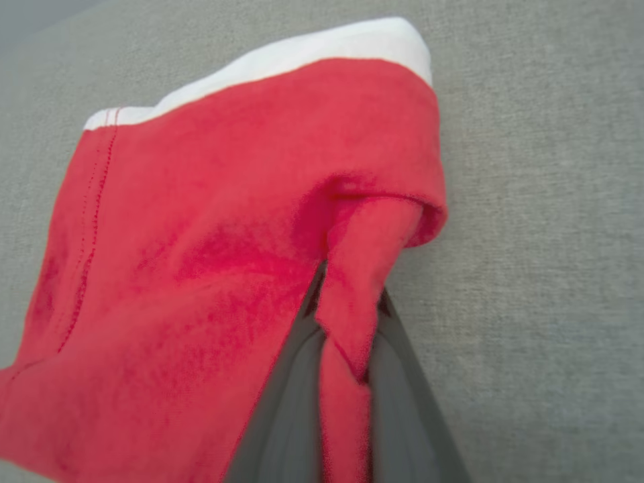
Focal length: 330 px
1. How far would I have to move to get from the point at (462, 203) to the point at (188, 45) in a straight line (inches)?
7.4 in
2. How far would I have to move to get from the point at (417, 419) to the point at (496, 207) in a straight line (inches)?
3.5 in
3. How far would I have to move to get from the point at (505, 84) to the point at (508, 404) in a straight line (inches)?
4.7 in
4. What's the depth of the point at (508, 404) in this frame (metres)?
0.103 m
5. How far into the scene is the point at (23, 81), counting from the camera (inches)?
10.4 in
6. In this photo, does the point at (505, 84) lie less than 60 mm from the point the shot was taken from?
no
